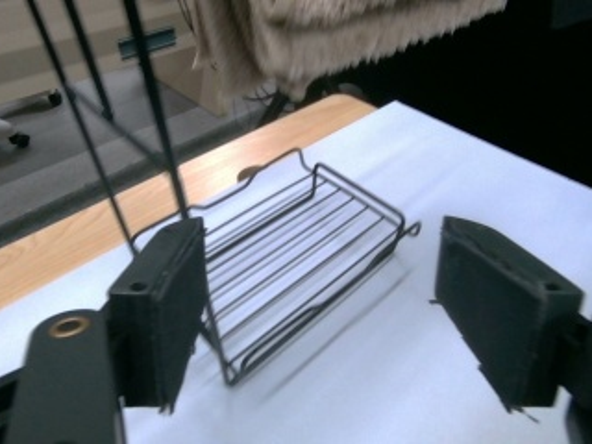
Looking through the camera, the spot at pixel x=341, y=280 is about 14in away.
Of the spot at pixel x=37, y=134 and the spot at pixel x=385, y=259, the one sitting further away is the spot at pixel x=37, y=134.
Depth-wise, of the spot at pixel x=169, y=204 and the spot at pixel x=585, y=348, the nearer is the spot at pixel x=585, y=348.
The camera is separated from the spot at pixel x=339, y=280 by 14in.
